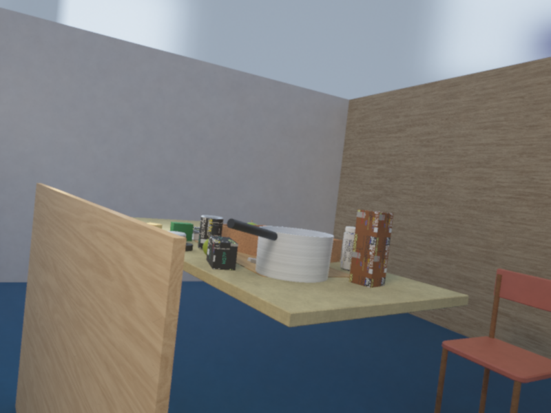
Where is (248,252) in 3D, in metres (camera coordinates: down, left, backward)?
(0.152, 0.089, -1.375)

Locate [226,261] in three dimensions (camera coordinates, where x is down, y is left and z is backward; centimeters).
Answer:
(14.1, 12.5, -108.7)

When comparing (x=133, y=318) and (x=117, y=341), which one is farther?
(x=117, y=341)

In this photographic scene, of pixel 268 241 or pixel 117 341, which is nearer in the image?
pixel 117 341

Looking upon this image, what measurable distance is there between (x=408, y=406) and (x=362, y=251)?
175.7 centimetres

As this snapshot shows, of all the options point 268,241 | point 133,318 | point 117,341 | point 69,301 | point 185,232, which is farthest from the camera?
point 185,232

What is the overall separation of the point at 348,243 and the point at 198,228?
0.73 m

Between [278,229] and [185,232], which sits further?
[185,232]

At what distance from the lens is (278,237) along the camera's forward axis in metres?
1.04

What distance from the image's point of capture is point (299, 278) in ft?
3.39

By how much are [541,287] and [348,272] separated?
1.47 m

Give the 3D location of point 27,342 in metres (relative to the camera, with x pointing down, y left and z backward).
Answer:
(0.581, 1.061, -1.797)

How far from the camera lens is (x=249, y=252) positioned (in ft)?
4.50

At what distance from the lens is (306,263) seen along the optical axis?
1034 mm

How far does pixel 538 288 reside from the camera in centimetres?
216.7

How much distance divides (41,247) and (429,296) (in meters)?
1.44

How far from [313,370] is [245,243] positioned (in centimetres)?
170.5

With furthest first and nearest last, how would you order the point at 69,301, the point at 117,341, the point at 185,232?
the point at 185,232, the point at 69,301, the point at 117,341

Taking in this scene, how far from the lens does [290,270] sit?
1030mm

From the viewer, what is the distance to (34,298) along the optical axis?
1.72m

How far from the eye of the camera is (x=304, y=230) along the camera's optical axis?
1218mm

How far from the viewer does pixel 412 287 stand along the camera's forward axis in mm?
1143

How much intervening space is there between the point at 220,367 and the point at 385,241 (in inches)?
74.90
